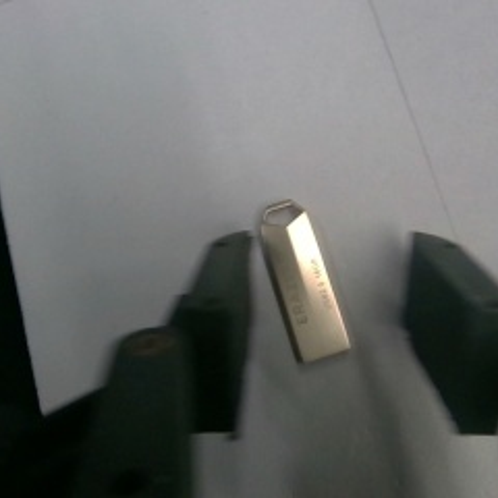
Point to a small gold metal USB stick.
Answer: (303, 283)
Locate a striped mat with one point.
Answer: not visible
